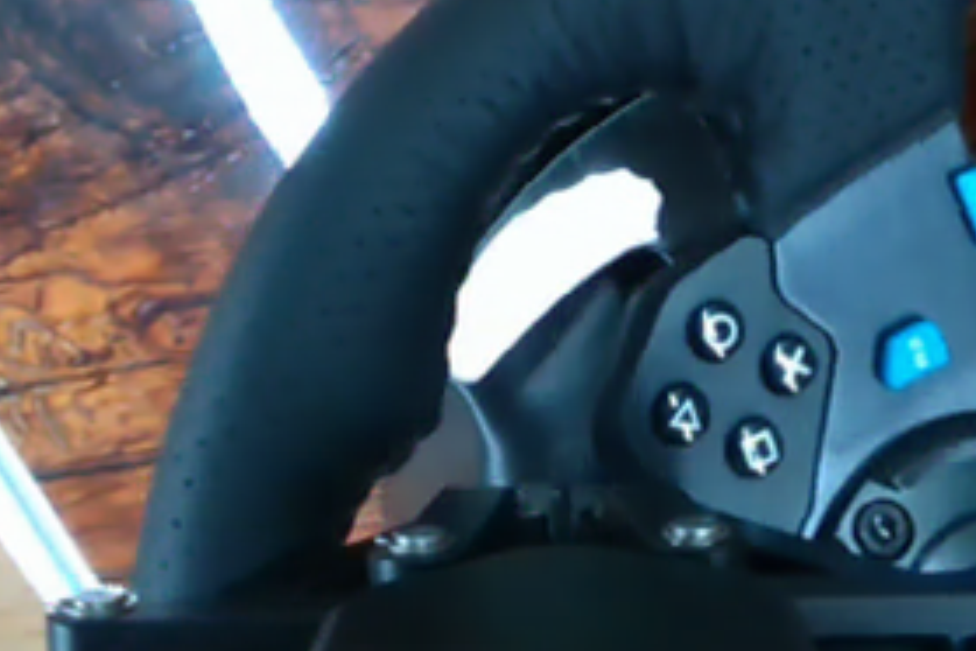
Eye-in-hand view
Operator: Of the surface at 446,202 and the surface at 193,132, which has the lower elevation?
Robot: the surface at 193,132
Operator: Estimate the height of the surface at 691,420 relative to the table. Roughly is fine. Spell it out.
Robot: eighteen centimetres
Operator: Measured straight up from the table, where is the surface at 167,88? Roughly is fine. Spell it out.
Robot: zero centimetres
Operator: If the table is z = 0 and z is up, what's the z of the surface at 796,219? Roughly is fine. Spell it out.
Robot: fifteen centimetres
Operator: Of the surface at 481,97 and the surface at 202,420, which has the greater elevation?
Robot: the surface at 202,420
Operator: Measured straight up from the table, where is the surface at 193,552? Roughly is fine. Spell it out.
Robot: twenty-three centimetres
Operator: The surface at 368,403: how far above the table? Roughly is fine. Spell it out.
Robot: twenty-one centimetres
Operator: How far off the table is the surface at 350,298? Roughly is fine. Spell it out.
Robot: twenty centimetres
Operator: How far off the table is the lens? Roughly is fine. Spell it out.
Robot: thirty-seven centimetres
